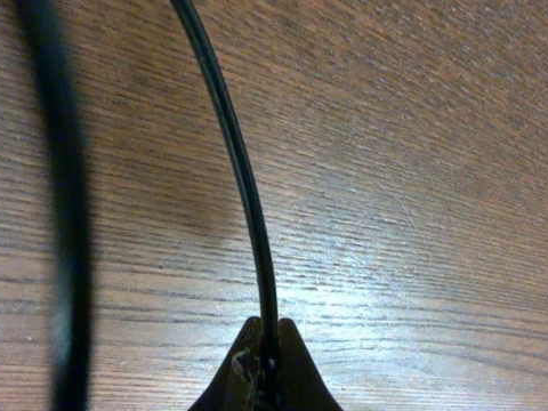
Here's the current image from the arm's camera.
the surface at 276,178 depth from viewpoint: 10.5cm
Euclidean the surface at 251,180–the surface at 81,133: 4.1cm
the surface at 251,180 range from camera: 9.6cm
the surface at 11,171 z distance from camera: 8.6cm
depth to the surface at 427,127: 11.2cm
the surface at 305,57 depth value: 9.3cm
